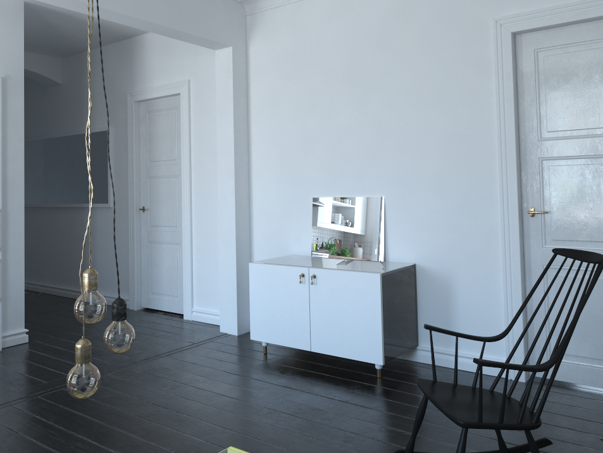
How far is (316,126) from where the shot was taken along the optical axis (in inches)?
187

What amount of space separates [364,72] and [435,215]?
128cm

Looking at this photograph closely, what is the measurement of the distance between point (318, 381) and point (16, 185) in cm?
319

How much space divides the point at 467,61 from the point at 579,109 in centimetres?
83

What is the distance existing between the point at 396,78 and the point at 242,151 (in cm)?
165

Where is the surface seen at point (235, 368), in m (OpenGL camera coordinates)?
(-0.49, -1.04, -4.29)

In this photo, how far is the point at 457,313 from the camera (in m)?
4.12

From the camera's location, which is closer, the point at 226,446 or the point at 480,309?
the point at 226,446

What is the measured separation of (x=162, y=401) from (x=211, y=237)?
218 centimetres

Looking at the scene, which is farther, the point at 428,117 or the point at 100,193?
the point at 100,193

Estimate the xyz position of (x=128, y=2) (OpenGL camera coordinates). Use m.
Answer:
(-1.33, 1.71, -4.11)

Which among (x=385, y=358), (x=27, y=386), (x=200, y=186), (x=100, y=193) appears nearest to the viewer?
(x=27, y=386)

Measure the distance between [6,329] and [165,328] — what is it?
4.52ft

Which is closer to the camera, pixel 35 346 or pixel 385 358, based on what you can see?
pixel 35 346

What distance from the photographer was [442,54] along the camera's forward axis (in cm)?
402

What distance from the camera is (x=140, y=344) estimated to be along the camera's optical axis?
4971 millimetres

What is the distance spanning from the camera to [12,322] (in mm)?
5031

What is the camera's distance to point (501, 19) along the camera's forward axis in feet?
12.2

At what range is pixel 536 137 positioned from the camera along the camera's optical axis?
373cm

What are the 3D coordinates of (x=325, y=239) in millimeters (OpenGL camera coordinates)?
(202, -108, -4728)

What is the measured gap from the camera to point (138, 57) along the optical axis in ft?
20.2

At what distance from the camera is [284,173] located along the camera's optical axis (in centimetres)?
500

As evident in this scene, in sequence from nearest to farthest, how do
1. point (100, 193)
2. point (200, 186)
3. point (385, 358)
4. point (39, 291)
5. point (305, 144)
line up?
point (305, 144) → point (200, 186) → point (100, 193) → point (39, 291) → point (385, 358)
